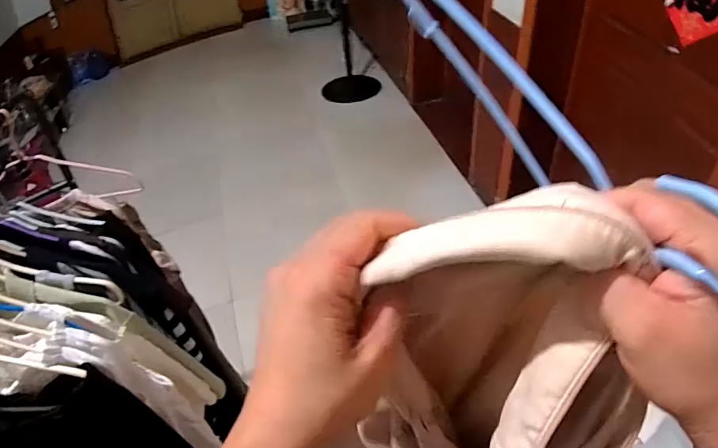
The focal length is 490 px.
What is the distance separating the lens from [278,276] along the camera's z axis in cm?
22.1

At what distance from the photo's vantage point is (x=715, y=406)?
14.6 cm

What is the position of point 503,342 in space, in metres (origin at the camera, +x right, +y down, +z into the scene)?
(0.087, 0.071, 0.279)

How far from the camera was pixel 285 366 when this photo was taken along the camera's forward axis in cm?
20.3

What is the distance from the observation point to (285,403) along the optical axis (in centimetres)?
20.0

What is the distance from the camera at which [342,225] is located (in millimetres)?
221

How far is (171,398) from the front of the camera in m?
0.55

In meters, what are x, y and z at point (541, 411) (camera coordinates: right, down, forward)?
(0.082, 0.083, 0.196)

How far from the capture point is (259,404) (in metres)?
0.21

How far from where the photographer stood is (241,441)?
214mm

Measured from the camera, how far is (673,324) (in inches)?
5.97
